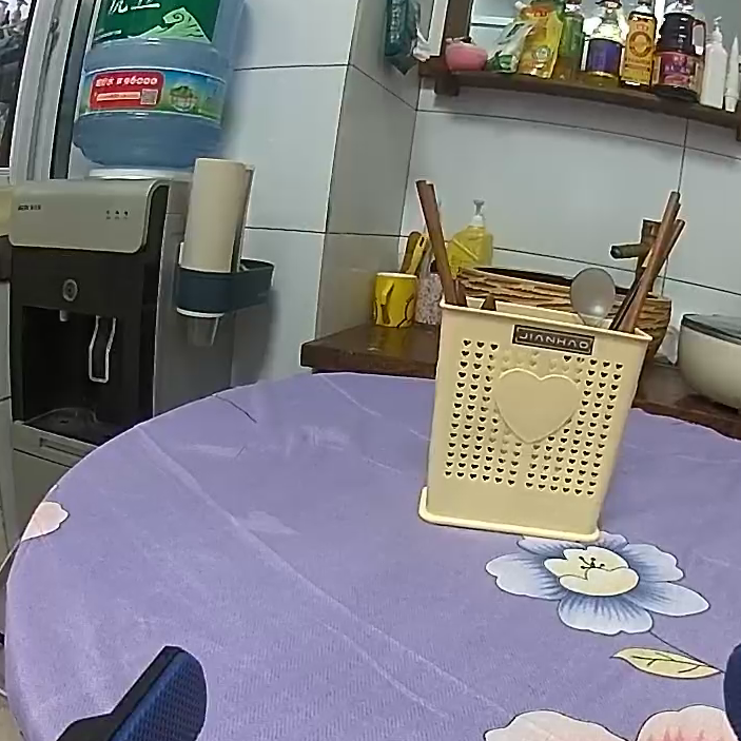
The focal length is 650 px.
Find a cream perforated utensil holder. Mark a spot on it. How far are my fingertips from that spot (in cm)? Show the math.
Where the fingertips would meet: pixel (465, 630), depth ≈ 13.1 cm
Cream perforated utensil holder: pixel (530, 386), depth ≈ 42.3 cm
Forward = object depth - fingertip depth = 42.3 - 13.1 = 29.2 cm
Right of the fingertips ≈ 4.2 cm
Down from the fingertips ≈ -8.5 cm
Total distance = √(forward² + right² + down²) = √(29.2² + 4.2² + (-8.5)²) = 30.7 cm
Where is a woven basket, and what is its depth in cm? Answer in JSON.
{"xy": [512, 286], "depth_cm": 97.4}
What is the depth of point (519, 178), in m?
1.305
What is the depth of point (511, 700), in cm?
29.1
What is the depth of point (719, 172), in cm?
121.4
